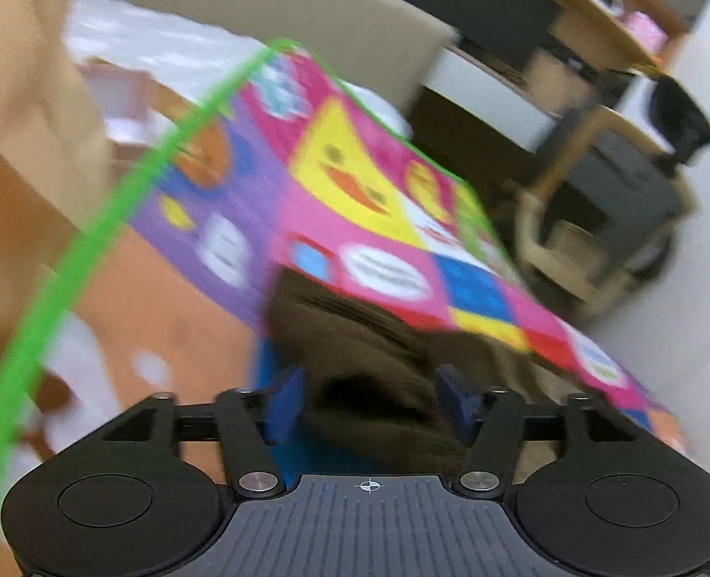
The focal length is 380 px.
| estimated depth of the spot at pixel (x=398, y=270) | 14.8 in |
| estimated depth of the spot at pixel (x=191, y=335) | 6.8 in |
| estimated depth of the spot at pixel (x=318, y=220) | 14.1 in |
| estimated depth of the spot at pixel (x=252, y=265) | 9.7 in |
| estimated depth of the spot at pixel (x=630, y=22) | 39.4 in |
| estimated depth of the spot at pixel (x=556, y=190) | 34.9 in |
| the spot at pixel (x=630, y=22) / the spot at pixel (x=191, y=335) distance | 77.5 in |
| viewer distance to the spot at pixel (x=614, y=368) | 17.1 in |
